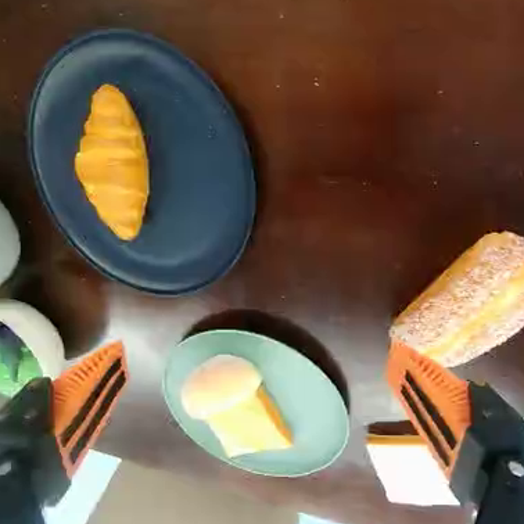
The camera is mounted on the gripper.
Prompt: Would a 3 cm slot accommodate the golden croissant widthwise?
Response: no

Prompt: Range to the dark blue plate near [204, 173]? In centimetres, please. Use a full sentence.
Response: The camera sees the dark blue plate near [204, 173] at a depth of 31.6 cm.

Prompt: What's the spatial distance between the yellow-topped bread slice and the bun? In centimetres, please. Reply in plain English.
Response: Straight-line distance, the yellow-topped bread slice to the bun: 9.6 cm.

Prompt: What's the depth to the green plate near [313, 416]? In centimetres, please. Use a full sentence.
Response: The green plate near [313, 416] sits 41.5 cm from the camera.

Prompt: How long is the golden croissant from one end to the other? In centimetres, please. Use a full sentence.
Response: Physically, the golden croissant is about 13.1 cm in length.

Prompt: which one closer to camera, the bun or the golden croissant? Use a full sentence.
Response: Weighing the bun against the golden croissant for camera distance, the nearer is the golden croissant.

